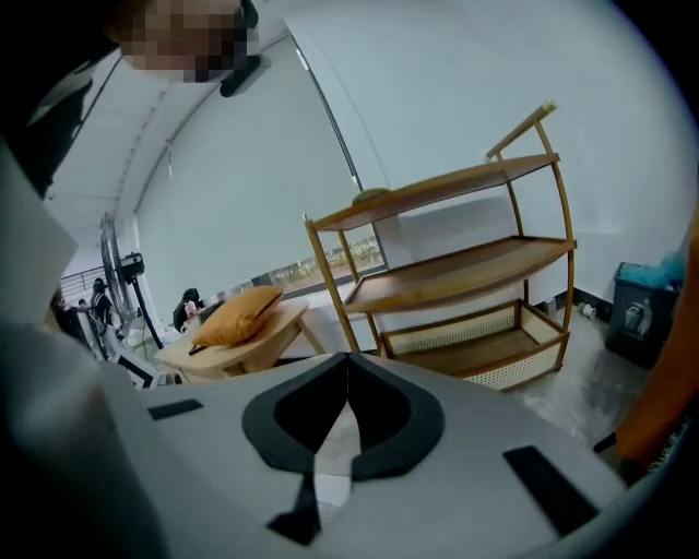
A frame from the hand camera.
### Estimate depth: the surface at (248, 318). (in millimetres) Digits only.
352

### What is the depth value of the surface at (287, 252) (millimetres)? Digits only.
970

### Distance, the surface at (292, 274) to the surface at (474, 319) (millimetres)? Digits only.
1054

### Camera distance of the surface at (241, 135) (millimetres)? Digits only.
830

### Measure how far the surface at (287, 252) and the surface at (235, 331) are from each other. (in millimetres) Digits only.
699

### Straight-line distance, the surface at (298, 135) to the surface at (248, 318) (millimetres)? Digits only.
1015

